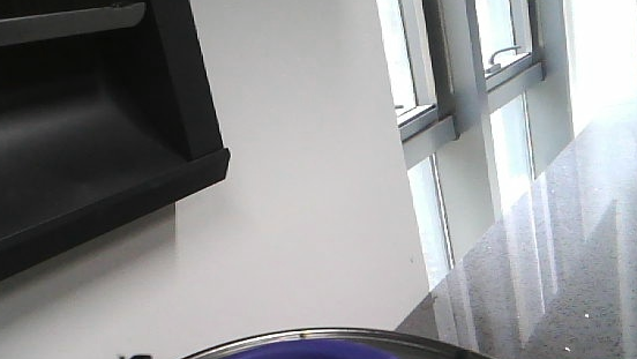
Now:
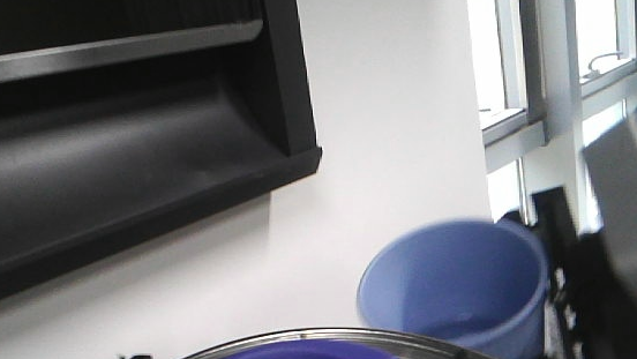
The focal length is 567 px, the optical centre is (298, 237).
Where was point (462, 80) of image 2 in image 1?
[374, 73]
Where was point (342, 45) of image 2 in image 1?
[244, 36]
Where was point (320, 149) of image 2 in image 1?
[227, 151]
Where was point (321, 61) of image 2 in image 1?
[222, 54]
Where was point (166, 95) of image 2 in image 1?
[32, 94]
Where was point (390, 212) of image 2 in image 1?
[311, 217]
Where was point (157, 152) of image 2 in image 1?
[23, 164]
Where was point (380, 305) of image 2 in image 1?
hidden
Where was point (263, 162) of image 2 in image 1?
[160, 169]
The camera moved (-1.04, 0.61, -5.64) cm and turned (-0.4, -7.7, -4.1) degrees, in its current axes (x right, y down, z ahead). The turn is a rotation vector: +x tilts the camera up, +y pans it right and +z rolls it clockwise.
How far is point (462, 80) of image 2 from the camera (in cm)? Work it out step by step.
Same point in image 1: (374, 73)
Lens distortion: small
Without the rotation = (374, 73) rotated by (0.4, 7.7, 4.1) degrees = (466, 73)
Shift in y = 73 − 80 = -7 px, too small to triangulate
Depth ≈ 72.4 cm
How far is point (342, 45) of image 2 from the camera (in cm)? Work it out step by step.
Same point in image 1: (244, 36)
Lens distortion: small
Without the rotation = (244, 36) rotated by (0.4, 7.7, 4.1) degrees = (335, 31)
Shift in y = 31 − 45 = -14 px
Pixels from centre = 31 − 237 = -206 px
Depth = (focal length × move down − pixels from centre × move ahead) / shift = (567 × 0.61 − (-206) × (-5.64)) / (-14) = (345.87 − 1161.84) / (-14) = -815.97 / (-14) = 58.3 cm
